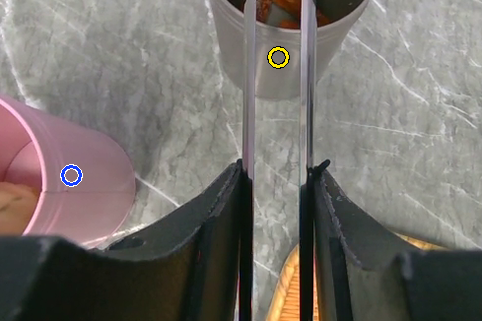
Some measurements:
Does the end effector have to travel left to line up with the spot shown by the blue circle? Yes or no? yes
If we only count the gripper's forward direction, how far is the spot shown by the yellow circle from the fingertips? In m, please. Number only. 0.110
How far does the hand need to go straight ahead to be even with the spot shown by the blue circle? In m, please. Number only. 0.031
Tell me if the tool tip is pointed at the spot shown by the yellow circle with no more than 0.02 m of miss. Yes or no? no
